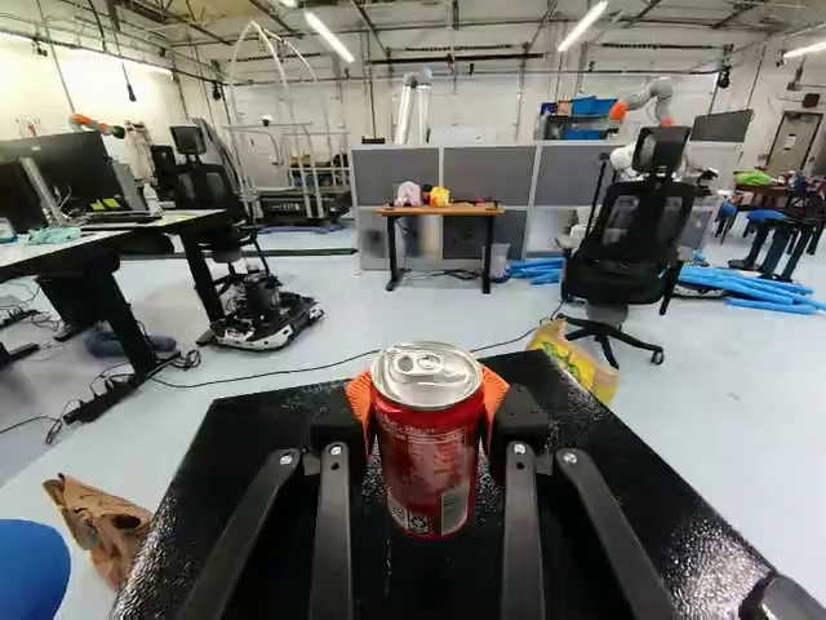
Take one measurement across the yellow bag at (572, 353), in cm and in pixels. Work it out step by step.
Real span ≈ 44.0 cm
Edge pixels: (538, 329), (616, 385)
Span in the image = sqrt((616 - 538)^2 + (385 - 329)^2) = 96 px
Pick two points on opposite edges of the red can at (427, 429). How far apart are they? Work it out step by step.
Real span ≈ 11.4 cm
Edge pixels: (427, 342), (427, 537)
Span in the image = 537 - 342 = 195 px
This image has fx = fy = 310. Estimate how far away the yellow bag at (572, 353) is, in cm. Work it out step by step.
Depth = focal length * real span / span in the image = 310 * 44.0 / 96 = 142.1 cm
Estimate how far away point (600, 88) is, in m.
6.183
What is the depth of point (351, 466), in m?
0.128
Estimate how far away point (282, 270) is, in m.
3.387
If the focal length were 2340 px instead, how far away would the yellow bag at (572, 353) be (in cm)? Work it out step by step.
Depth = focal length * real span / span in the image = 2340 * 44.0 / 96 = 1072.5 cm
